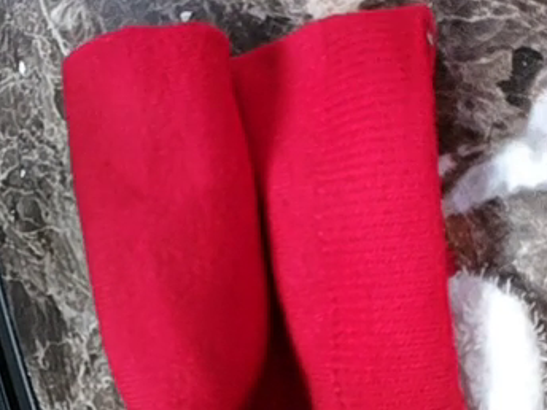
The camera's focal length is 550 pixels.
- depth of the spot at pixel <318, 404>
Round it.
- The depth of the spot at pixel <318, 404> is 7 centimeters.
- Determine whether the spot at pixel <43, 161> is located at a distance greater than 7 centimeters from the camera. Return a boolean.
- True
- Roughly how far is the spot at pixel <328, 67> from the spot at pixel <43, 161> in the actual scene? Round it.
- Straight-line distance, the spot at pixel <328, 67> to the spot at pixel <43, 161>: 10 centimeters.
- Report the depth value at the spot at pixel <363, 83>. Round it.
- The camera's distance to the spot at pixel <363, 83> comes out to 7 centimeters.
